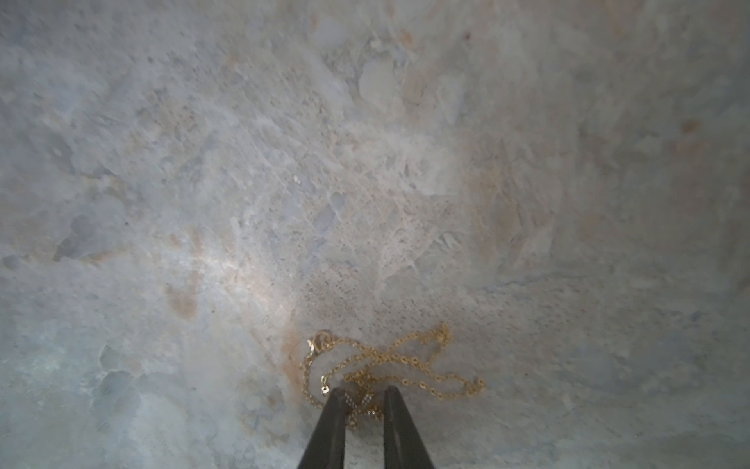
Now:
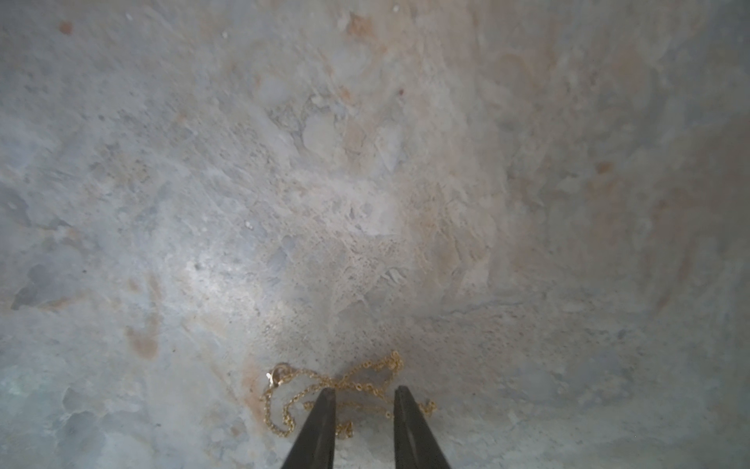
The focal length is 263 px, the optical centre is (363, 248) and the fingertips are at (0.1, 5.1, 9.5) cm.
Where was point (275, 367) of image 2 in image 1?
[316, 334]
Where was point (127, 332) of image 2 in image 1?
[167, 290]
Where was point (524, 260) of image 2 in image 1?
[592, 229]
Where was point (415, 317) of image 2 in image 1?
[468, 286]
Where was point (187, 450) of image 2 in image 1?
[221, 417]
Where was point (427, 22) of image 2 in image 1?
out of view
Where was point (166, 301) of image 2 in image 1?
[208, 258]
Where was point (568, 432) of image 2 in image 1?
[628, 422]
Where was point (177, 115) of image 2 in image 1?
[227, 58]
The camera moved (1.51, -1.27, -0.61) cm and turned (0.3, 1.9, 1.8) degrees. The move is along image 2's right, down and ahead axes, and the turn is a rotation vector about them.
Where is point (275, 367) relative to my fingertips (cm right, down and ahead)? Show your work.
Match in image 1: (316, 334)
Lens distortion: small
With the camera's turn undone = (316, 334) rotated by (-0.3, -1.9, -1.8) degrees = (310, 338)
Parallax in x = 310 - 275 = 35 px
Pixels from centre = 310 - 363 = -53 px
Depth = (focal length * move right - pixels from centre * move ahead) / parallax = (263 * 1.51 - (-53) * (-0.61)) / 35 = (397.13 - 32.33) / 35 = 364.8 / 35 = 10.4 cm
Right of the camera ≈ -3.5 cm
Down from the camera ≈ 4.4 cm
Offset = (right, down, depth) - fingertips = (-3.5, 4.4, 10.4) - (0.1, 5.1, 9.5) = (-3.6, -0.7, 0.9) cm
Is that point where the fingertips would close? maybe
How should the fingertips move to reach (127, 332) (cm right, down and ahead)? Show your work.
Match in image 1: (167, 290)
Lens distortion: small
With the camera's turn undone = (167, 290) rotated by (-0.3, -1.9, -1.8) degrees = (154, 299)
Parallax in y = 299 - 332 = -33 px
Pixels from centre = 299 - 248 = 51 px
Depth = (focal length * move down - pixels from centre * move ahead) / parallax = (263 * (-1.27) - 51 * (-0.61)) / (-33) = (-334.01 - (-31.11)) / (-33) = -302.9 / (-33) = 9.2 cm
Right of the camera ≈ -8.2 cm
Down from the camera ≈ 2.7 cm
Offset = (right, down, depth) - fingertips = (-8.2, 2.7, 9.2) - (0.1, 5.1, 9.5) = (-8.3, -2.4, -0.3) cm
Is that point where the fingertips would close? no
